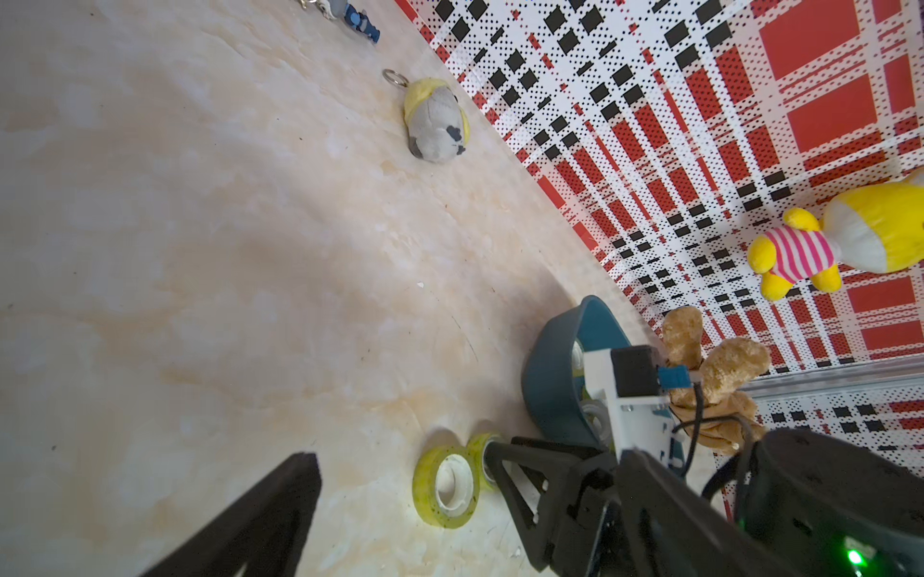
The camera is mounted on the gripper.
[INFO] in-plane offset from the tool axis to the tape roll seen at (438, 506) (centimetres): left 2, down 13
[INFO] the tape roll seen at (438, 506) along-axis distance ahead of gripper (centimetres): 7
